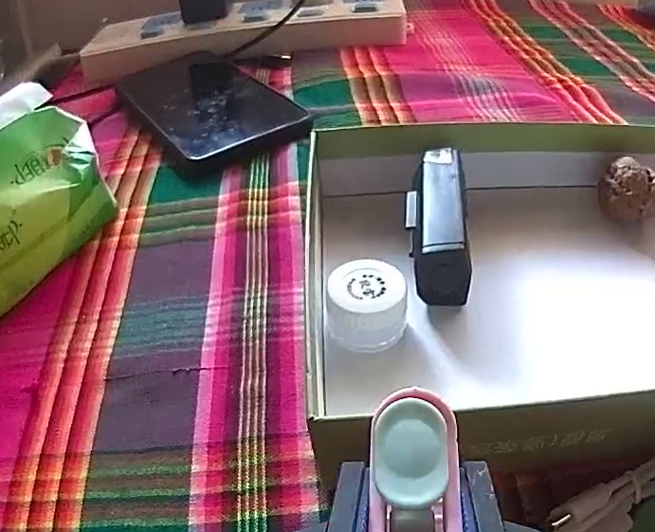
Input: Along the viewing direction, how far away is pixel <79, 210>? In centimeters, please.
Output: 24.4 centimeters.
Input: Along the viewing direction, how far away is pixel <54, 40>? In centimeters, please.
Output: 53.7 centimeters.
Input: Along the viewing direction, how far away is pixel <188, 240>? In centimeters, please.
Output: 25.5 centimeters.
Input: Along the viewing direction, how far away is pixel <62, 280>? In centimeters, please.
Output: 24.5 centimeters.
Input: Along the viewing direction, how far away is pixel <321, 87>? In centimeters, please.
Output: 36.0 centimeters.
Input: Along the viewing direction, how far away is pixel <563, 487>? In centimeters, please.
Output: 15.0 centimeters.
